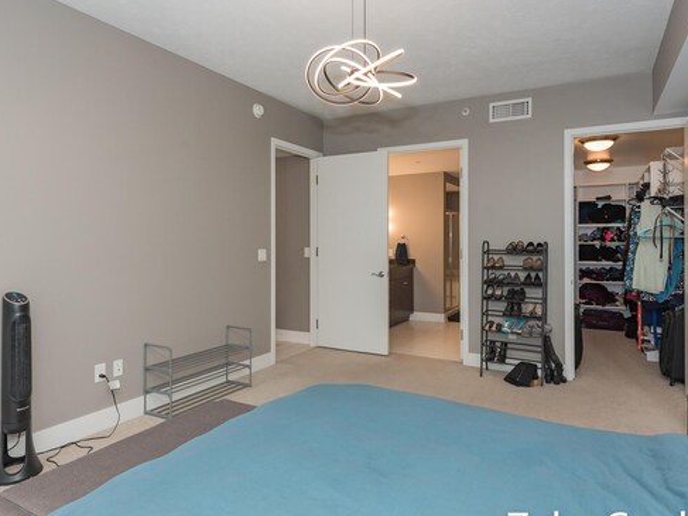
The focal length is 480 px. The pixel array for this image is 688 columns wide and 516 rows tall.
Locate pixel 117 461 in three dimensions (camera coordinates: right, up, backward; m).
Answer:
(-0.84, -0.76, -1.78)

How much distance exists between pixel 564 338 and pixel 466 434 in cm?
345

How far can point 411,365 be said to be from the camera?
4.98 m

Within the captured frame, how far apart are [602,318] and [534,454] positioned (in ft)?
21.6

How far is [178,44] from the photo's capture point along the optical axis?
353 centimetres

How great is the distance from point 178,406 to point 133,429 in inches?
15.9

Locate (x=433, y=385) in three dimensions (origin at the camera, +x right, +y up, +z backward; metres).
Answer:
(0.77, -1.11, -4.30)

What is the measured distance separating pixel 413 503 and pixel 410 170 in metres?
7.02

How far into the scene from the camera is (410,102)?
200 inches

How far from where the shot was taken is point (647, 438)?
5.16 ft

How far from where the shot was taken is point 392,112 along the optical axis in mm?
5391

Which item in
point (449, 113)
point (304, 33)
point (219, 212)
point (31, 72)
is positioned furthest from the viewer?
point (449, 113)

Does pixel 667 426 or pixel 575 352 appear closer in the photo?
pixel 667 426

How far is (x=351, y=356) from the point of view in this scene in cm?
529

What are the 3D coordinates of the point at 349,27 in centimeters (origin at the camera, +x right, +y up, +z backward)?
(4, 160, -333)

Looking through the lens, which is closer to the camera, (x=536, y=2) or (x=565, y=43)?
(x=536, y=2)

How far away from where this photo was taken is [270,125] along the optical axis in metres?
4.82

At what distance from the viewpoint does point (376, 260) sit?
17.4 feet

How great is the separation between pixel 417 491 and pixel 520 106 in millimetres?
4351

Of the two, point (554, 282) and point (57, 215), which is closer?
point (57, 215)

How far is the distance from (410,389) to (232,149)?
2.62m

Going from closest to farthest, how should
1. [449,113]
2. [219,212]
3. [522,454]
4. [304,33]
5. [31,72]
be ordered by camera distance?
[522,454], [31,72], [304,33], [219,212], [449,113]

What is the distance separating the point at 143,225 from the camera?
3.45 meters
